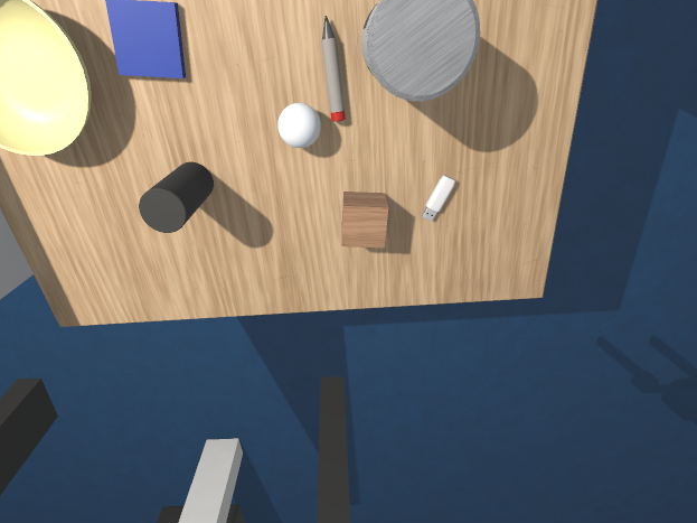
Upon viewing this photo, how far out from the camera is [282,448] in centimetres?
172.9

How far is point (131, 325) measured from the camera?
1.42 metres

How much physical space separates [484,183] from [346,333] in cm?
107.4

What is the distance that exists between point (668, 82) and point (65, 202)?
1.34 meters

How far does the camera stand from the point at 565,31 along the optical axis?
370 mm

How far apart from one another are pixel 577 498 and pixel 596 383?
0.72m

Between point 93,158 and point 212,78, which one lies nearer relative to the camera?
point 212,78

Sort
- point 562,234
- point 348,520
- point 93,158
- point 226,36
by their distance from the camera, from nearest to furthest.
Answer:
point 348,520 → point 226,36 → point 93,158 → point 562,234

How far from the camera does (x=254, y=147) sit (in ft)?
1.35

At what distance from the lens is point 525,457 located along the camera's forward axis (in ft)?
5.78

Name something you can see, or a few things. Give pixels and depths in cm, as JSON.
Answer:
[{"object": "can", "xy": [422, 37], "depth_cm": 27.2}, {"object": "bowl", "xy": [7, 68], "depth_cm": 37.0}, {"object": "tile", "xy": [147, 38], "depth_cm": 35.7}, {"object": "marker", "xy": [332, 73], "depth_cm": 36.9}, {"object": "cylinder", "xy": [176, 197], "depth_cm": 34.4}, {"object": "cube", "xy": [364, 220], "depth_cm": 40.4}]

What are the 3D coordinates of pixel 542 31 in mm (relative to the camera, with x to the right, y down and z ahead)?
(168, -200, 370)

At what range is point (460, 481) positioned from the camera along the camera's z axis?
6.020 ft

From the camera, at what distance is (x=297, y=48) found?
1.218ft

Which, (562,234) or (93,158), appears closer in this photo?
(93,158)

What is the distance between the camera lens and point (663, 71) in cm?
106.8

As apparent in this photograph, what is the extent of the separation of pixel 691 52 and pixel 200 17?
122.1 cm

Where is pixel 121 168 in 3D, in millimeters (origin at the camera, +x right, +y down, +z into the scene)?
(-237, -96, 419)
